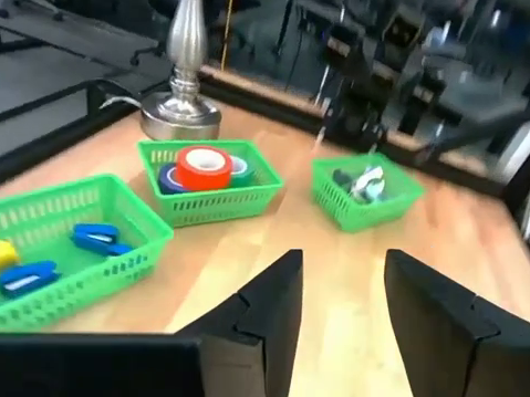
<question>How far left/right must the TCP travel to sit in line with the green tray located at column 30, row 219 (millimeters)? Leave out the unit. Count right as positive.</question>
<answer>-268</answer>
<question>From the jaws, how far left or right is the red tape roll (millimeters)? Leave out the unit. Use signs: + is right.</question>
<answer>-131</answer>
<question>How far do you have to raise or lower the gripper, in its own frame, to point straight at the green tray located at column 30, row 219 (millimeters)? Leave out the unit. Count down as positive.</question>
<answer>70</answer>
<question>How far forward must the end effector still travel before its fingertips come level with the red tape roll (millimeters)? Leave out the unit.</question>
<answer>299</answer>
